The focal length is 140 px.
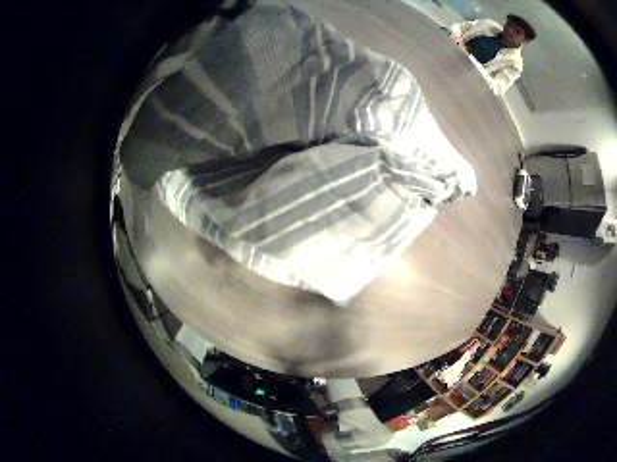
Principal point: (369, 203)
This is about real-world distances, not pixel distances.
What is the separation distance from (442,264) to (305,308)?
0.28 metres

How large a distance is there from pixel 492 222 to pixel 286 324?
0.58m

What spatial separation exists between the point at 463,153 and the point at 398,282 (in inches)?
12.42

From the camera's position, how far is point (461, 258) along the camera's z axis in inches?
12.07

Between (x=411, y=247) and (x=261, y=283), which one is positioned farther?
(x=411, y=247)

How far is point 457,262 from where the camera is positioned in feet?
0.99

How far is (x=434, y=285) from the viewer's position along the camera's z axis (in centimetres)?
27.5

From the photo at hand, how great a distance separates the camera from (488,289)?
416 mm

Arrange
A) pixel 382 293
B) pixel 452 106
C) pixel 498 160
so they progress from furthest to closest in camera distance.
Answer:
pixel 498 160 > pixel 452 106 > pixel 382 293

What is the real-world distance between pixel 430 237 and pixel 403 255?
6.5 cm

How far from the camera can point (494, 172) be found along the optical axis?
365 millimetres

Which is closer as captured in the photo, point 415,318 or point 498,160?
point 415,318

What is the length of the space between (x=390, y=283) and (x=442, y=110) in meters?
0.37

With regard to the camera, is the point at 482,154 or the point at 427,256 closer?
the point at 427,256

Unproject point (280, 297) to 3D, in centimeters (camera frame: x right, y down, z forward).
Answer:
(-13.1, 13.7, 16.6)

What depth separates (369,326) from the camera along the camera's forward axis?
0.22 meters

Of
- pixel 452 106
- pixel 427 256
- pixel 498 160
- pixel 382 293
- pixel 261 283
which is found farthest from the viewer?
pixel 498 160

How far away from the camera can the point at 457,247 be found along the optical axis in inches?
11.58

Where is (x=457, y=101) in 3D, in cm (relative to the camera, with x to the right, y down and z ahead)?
(23.1, -27.0, 29.1)

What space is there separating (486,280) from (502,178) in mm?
372

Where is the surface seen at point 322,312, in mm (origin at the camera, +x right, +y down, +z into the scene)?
(-75, 174, 189)

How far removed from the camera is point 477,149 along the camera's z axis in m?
0.32

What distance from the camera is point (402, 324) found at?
0.819ft
